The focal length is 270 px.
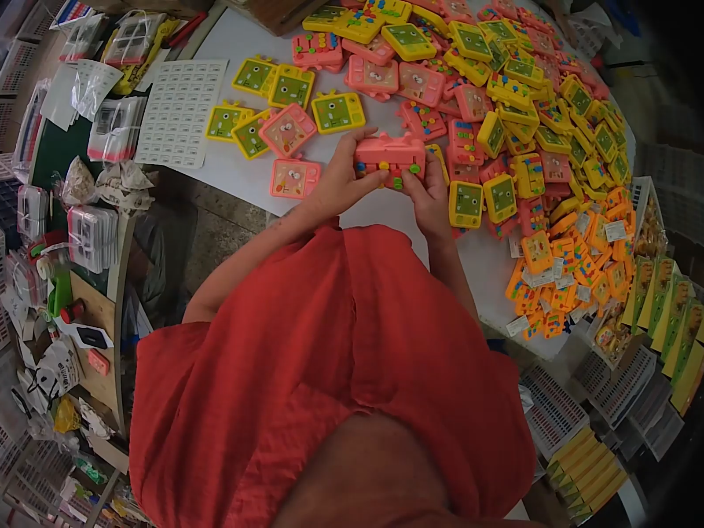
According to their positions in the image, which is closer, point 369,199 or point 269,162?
point 269,162

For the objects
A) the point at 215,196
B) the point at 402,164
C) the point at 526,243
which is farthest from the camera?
the point at 215,196

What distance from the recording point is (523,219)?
60.1cm

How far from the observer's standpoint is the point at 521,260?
2.178 feet

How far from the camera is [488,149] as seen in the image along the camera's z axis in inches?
19.89

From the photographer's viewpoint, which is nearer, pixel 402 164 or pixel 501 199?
pixel 402 164

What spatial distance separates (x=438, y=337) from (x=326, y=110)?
500 mm

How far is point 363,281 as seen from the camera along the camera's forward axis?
0.258m

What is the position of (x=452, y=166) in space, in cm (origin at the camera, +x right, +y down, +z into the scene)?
(23.7, -22.4, 56.9)

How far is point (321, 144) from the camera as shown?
0.547 metres

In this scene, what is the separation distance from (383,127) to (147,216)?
37.73 inches

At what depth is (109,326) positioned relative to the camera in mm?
612

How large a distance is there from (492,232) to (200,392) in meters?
0.711

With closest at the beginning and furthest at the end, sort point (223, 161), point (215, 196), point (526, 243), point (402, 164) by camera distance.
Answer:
1. point (402, 164)
2. point (223, 161)
3. point (526, 243)
4. point (215, 196)

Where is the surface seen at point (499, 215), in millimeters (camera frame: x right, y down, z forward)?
(361, -118, 577)

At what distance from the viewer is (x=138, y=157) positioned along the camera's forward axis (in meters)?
0.496

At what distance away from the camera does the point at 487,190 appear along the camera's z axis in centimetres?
54.8

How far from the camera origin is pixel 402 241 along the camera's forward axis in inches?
13.14

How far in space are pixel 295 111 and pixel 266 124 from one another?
6.6 cm

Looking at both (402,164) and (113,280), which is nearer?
(402,164)

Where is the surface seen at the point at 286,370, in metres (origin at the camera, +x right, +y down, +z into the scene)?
(-0.047, 0.078, 0.182)

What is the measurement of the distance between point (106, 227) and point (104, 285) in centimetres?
23.0

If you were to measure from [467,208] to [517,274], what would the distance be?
0.260 meters
